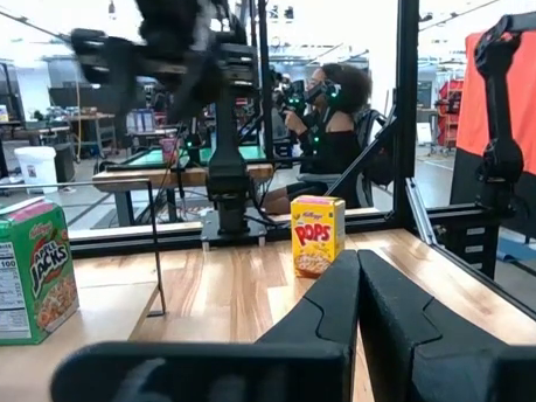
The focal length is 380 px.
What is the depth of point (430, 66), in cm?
472.0
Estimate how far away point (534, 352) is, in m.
0.04
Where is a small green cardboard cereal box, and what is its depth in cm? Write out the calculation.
Position in the image: (18, 238)
Opposite edges: (11, 206), (43, 340)
Apparent size = √((43 − 11)² + (340 − 206)²) = 138 px
Physical size ≈ 13.4 cm
Distance from the camera = focal length × physical size ÷ apparent size = 380 × 13.4 ÷ 138 = 36.9 cm
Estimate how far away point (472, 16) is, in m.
4.24
